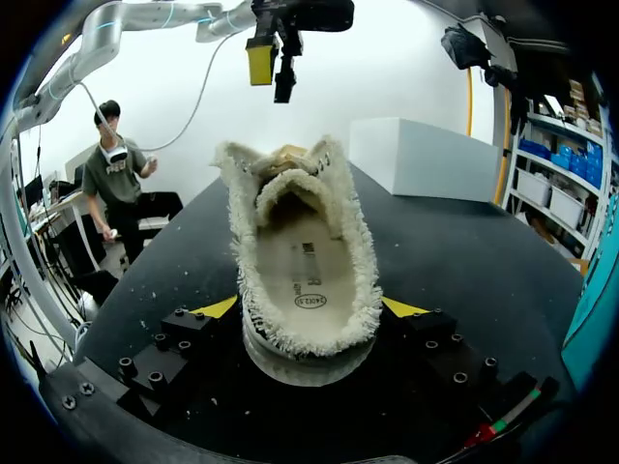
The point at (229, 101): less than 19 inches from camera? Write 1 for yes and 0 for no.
0
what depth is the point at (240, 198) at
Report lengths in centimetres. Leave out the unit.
11.4
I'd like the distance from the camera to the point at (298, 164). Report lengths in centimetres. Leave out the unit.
18.7
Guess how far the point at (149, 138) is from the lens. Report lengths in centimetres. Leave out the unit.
118.7
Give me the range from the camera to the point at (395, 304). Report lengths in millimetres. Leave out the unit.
99
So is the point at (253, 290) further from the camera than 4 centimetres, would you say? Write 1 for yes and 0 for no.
1
